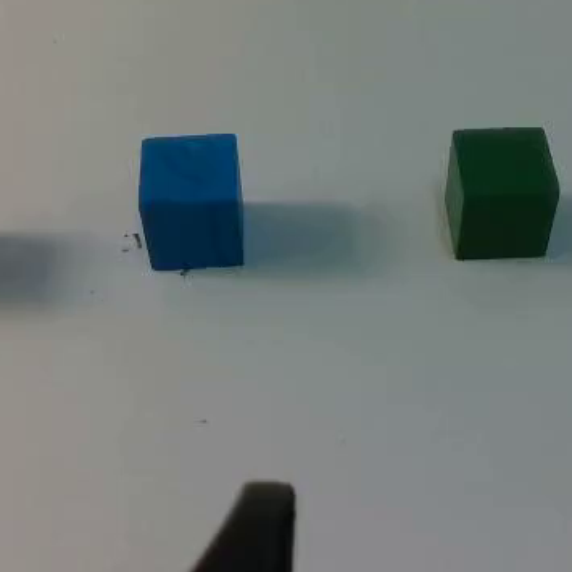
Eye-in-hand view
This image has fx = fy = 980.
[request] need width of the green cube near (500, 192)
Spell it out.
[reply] Six centimetres
